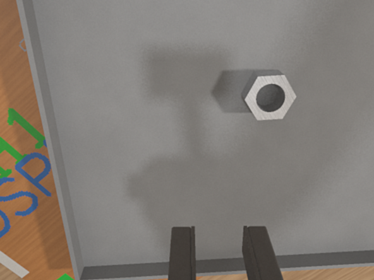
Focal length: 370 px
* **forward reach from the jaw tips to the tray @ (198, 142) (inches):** 5
